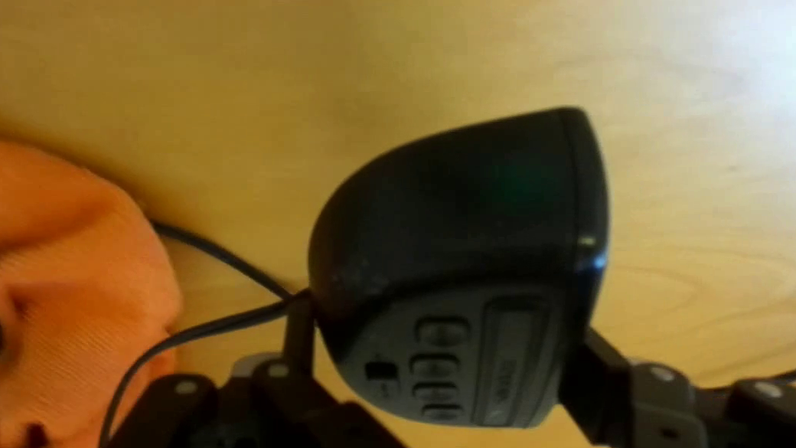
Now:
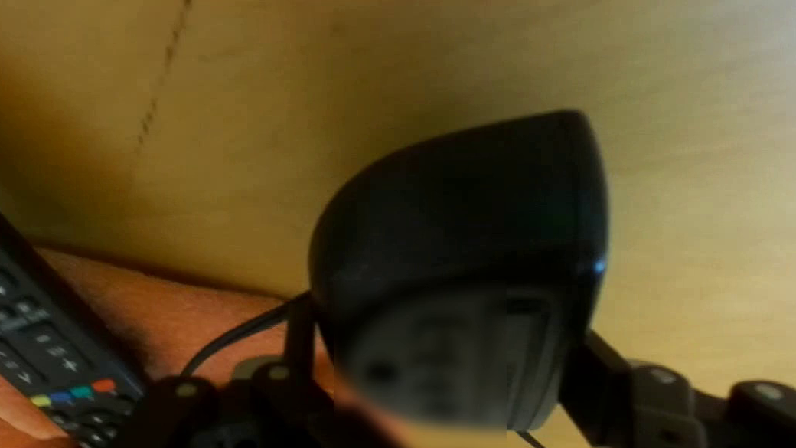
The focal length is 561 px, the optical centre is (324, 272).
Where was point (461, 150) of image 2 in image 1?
moved
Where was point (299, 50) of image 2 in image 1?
out of view
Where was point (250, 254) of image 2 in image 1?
[10, 90]
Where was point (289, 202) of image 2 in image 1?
[33, 20]
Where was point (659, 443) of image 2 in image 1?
on the gripper
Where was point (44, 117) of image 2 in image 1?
out of view
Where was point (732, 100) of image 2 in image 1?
out of view
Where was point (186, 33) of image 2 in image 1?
out of view
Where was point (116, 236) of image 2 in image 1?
out of view
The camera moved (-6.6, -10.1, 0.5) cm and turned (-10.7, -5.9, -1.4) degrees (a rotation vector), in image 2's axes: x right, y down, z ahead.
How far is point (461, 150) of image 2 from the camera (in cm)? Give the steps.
Same point in image 1: it moved, so can't triangulate
Depth ≈ 12.2 cm
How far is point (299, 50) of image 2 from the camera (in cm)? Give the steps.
Same point in image 1: out of view, so can't triangulate
Depth ≈ 13.8 cm
